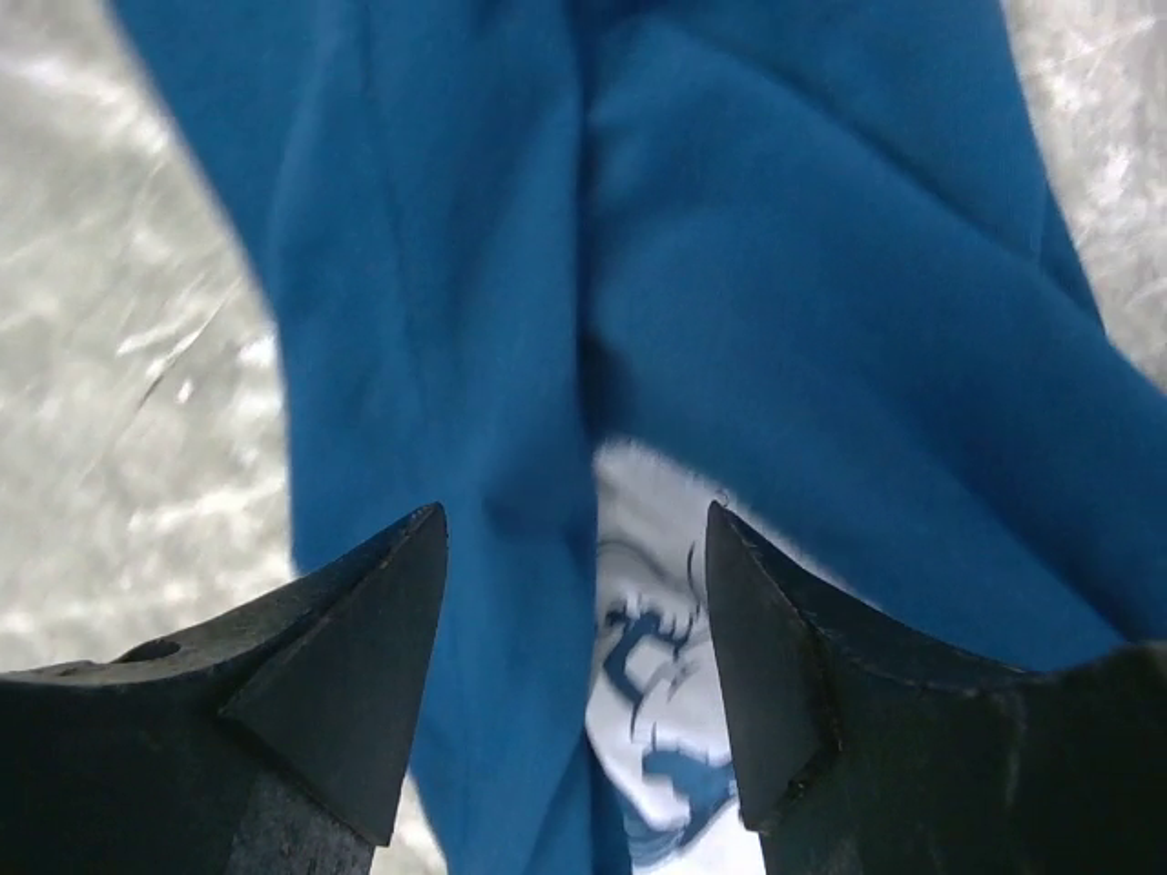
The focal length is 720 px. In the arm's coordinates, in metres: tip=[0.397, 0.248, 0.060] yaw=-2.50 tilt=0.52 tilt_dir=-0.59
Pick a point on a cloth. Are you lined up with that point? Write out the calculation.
Cloth: at (752, 237)
Spot straight below the gripper: (598, 465)
Error right in the image ≈ 0.033 m
Error up in the image ≈ 0.054 m
Image right, in the arm's axes = (cos(yaw), sin(yaw)) = (cos(-2.50), sin(-2.50)) = (-0.801, -0.598)
Image up, in the arm's axes = (-sin(yaw), cos(yaw)) = (0.598, -0.801)
Move = error right × image right + error up × image up = 0.033 × (-0.801, -0.598) + 0.054 × (0.598, -0.801) = (0.006, -0.063) m
New position = tip + move = (0.397, 0.248) + (0.006, -0.063) = (0.403, 0.185) m
Distance to move = √(0.006² + (-0.063)²) = 0.063 m
Lined up (within 0.02 m)? 0.063 ≥ 0.02, so no
